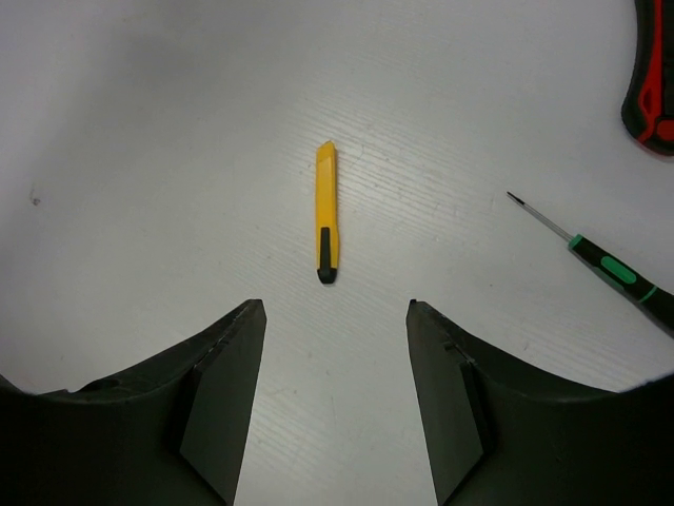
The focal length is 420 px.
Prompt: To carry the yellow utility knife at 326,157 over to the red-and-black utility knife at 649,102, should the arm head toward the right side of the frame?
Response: Yes

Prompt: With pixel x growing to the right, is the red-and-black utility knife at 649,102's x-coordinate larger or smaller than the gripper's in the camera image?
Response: Larger

